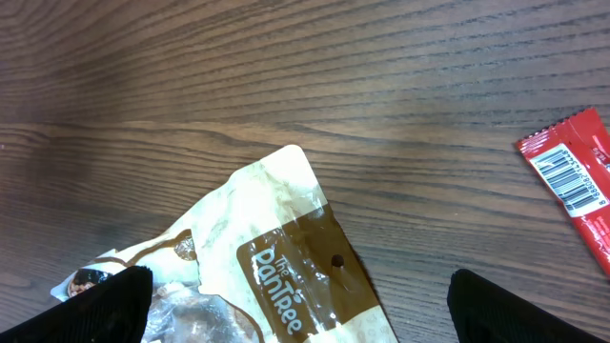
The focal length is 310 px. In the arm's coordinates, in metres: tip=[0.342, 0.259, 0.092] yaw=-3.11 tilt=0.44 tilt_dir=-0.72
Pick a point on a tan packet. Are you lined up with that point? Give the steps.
Tan packet: pixel (280, 267)
Where the gripper would land: (357, 207)
Offset right in the image ≈ -0.042 m
Offset up in the image ≈ -0.036 m
Image right, in the arm's axes = (cos(yaw), sin(yaw)) = (cos(-3.11), sin(-3.11)) = (-1.000, -0.032)
Image up, in the arm's axes = (-sin(yaw), cos(yaw)) = (0.032, -1.000)
Move = offset right * image right + offset up * image up = -0.042 * (-1.000, -0.032) + (-0.036) * (0.032, -1.000) = (0.041, 0.037) m
Target = tip + move = (0.342, 0.259) + (0.041, 0.037) = (0.383, 0.296) m
Length of the move = sqrt(0.041^2 + 0.037^2) = 0.055 m
Lined up (within 0.02 m)? 0.055 >= 0.02, so no
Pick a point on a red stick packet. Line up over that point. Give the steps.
Red stick packet: pixel (566, 149)
Where the gripper would land: (357, 207)
Offset right in the image ≈ 0.100 m
Offset up in the image ≈ 0.038 m
Image right, in the arm's axes = (cos(yaw), sin(yaw)) = (cos(-3.11), sin(-3.11)) = (-1.000, -0.032)
Image up, in the arm's axes = (-sin(yaw), cos(yaw)) = (0.032, -1.000)
Move = offset right * image right + offset up * image up = 0.100 * (-1.000, -0.032) + 0.038 * (0.032, -1.000) = (-0.099, -0.041) m
Target = tip + move = (0.342, 0.259) + (-0.099, -0.041) = (0.243, 0.218) m
Length of the move = sqrt((-0.099)^2 + (-0.041)^2) = 0.107 m
Lined up before moving (within 0.02 m)? 0.107 >= 0.02, so no
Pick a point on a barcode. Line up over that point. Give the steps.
Barcode: pixel (566, 176)
Where the gripper would land: (357, 207)
Offset right in the image ≈ 0.101 m
Offset up in the image ≈ 0.025 m
Image right, in the arm's axes = (cos(yaw), sin(yaw)) = (cos(-3.11), sin(-3.11)) = (-1.000, -0.032)
Image up, in the arm's axes = (-sin(yaw), cos(yaw)) = (0.032, -1.000)
Move = offset right * image right + offset up * image up = 0.101 * (-1.000, -0.032) + 0.025 * (0.032, -1.000) = (-0.100, -0.028) m
Target = tip + move = (0.342, 0.259) + (-0.100, -0.028) = (0.242, 0.231) m
Length of the move = sqrt((-0.100)^2 + (-0.028)^2) = 0.104 m
Lined up before moving (within 0.02 m)? 0.104 >= 0.02, so no
